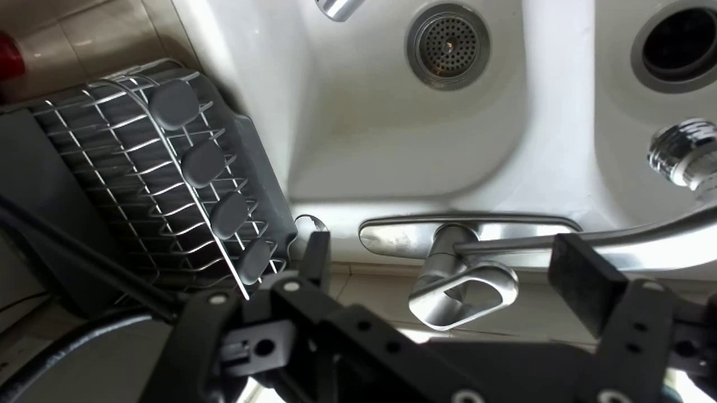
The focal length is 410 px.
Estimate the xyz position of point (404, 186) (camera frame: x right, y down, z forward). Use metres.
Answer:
(0.052, -0.020, 0.492)

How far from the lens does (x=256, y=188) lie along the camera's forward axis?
48.2 cm

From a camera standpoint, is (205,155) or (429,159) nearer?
(205,155)

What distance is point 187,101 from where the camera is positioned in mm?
387

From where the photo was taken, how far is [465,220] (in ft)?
1.466

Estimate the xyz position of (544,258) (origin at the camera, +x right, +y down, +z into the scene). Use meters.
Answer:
(0.129, 0.039, 0.290)

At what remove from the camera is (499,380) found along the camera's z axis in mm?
84

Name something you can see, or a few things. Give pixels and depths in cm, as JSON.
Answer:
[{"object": "handle", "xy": [432, 304], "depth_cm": 37.0}, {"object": "spout", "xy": [660, 244], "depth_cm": 20.3}]

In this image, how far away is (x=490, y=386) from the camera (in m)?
0.082

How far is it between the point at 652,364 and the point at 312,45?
1.991 feet

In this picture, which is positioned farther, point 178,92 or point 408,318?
point 408,318

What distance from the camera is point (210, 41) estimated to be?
46.1 centimetres

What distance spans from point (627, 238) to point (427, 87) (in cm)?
43.0

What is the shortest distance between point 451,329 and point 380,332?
1.247 ft

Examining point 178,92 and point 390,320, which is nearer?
point 178,92

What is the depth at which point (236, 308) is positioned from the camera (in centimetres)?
10.6

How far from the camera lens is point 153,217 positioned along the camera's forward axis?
23.07 inches
